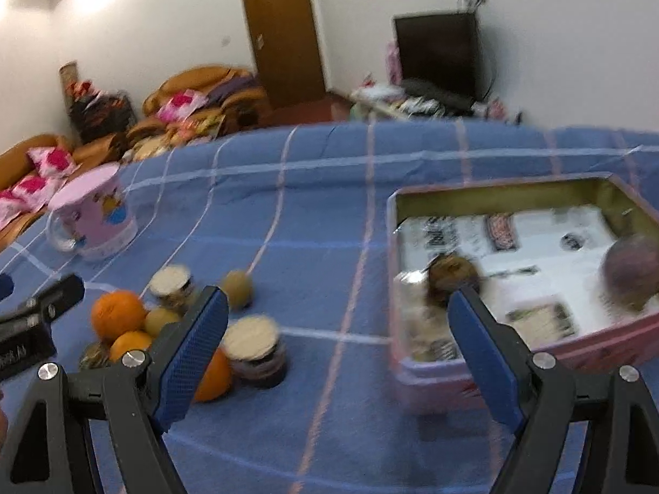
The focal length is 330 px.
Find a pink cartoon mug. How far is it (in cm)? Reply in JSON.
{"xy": [94, 220], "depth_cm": 28.8}
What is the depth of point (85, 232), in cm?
28.5
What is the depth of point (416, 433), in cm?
12.9
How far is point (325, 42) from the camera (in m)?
4.101
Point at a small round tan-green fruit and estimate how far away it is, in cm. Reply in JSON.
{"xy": [235, 283], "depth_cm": 22.1}
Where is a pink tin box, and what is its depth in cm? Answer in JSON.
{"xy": [601, 198], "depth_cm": 22.3}
